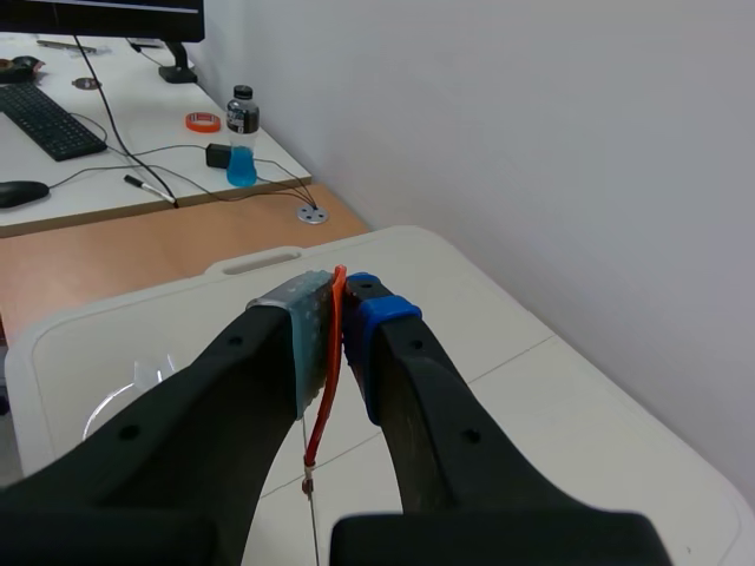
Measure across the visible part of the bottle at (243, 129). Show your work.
Real span ≈ 22.2 cm
Opposite edges: (243, 85), (243, 185)
Span in pixels = 185 − 85 = 100 px
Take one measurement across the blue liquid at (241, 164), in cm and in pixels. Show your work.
Real span ≈ 8.8 cm
Opposite edges: (241, 146), (241, 185)
Span in pixels = 185 − 146 = 39 px
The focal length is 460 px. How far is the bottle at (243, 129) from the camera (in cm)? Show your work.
Depth = focal length × real span ÷ span in pixels = 460 × 22.2 ÷ 100 = 102.1 cm
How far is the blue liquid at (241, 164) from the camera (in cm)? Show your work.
Depth = focal length × real span ÷ span in pixels = 460 × 8.8 ÷ 39 = 103.8 cm
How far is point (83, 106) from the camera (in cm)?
120.5
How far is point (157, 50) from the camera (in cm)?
162.4
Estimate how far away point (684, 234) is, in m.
0.554
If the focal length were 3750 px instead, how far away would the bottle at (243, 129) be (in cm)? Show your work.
Depth = focal length × real span ÷ span in pixels = 3750 × 22.2 ÷ 100 = 832.5 cm
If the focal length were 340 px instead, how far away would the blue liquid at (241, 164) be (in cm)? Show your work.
Depth = focal length × real span ÷ span in pixels = 340 × 8.8 ÷ 39 = 76.7 cm
